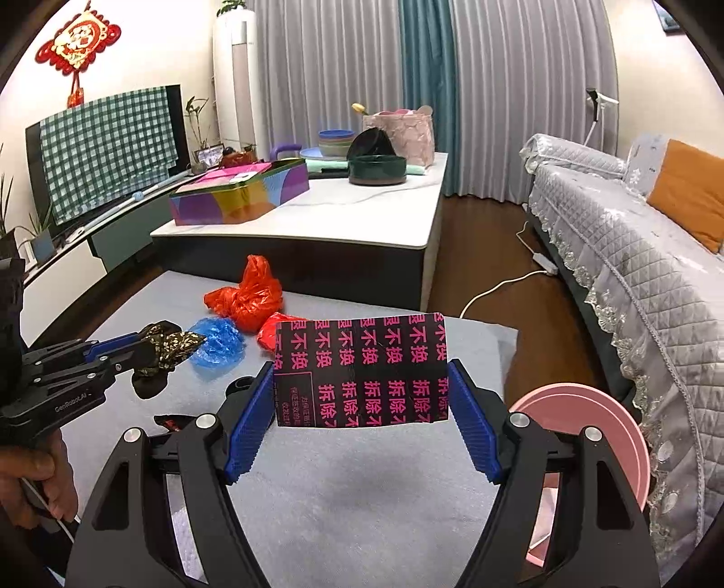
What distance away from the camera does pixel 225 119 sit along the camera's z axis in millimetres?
1586

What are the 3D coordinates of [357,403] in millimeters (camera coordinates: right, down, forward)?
(-2, 44, 110)

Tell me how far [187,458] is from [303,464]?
19.3cm

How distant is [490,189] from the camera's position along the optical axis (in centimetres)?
186.9

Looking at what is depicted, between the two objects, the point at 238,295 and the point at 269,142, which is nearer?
the point at 238,295

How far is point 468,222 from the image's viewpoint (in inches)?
60.04

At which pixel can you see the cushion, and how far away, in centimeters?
[362, 498], 18.7 centimeters

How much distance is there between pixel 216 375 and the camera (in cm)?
30.2

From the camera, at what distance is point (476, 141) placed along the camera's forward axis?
1.695 metres

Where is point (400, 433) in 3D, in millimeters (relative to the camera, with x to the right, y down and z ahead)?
(36, 128, 237)

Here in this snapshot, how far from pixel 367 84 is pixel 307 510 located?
231.8 cm

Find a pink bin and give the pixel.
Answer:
(602,421)

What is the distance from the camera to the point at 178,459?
5.4 centimetres

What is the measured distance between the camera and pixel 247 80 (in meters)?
1.473

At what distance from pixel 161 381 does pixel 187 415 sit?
0.077m

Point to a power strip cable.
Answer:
[507,281]

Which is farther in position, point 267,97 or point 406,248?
point 267,97

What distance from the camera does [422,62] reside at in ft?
4.631

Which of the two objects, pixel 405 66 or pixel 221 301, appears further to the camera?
pixel 405 66

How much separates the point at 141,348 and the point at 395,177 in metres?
0.587
